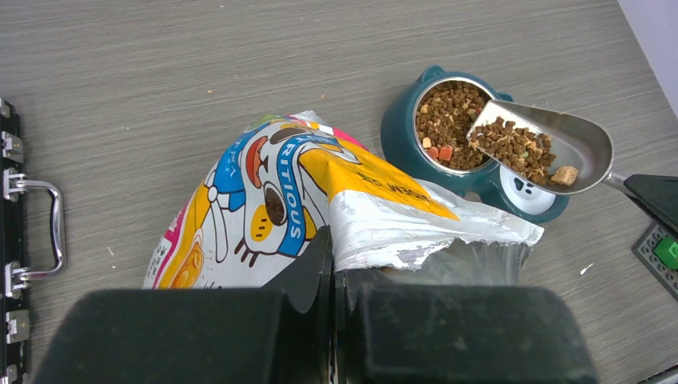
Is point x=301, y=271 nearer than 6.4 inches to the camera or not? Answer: yes
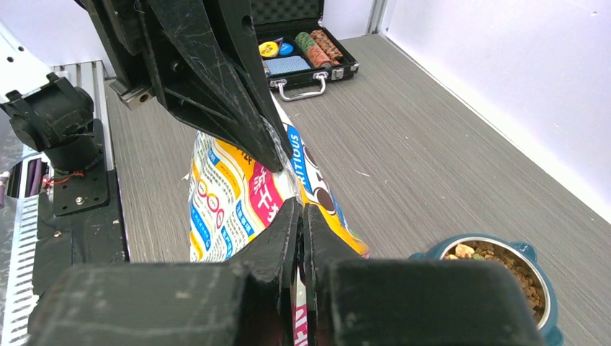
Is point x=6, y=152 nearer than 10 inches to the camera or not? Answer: no
